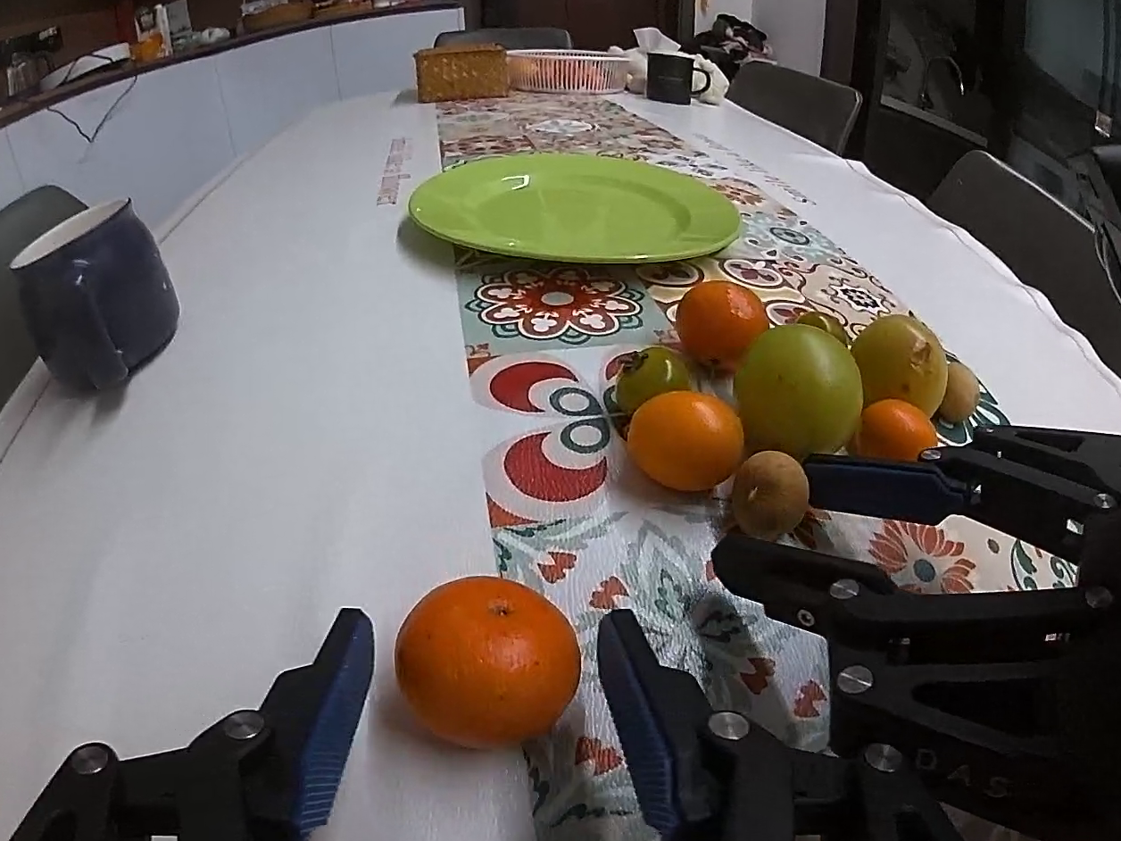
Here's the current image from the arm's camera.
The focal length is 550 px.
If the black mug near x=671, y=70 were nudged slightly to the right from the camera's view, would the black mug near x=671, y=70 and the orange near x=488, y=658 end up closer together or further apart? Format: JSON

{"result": "further apart"}

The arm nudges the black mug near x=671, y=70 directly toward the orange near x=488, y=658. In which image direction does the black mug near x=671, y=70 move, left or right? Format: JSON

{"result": "left"}

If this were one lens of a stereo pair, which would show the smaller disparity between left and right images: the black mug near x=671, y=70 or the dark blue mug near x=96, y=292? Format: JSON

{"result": "the black mug"}

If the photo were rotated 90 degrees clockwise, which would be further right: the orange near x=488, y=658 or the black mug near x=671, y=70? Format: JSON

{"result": "the black mug"}

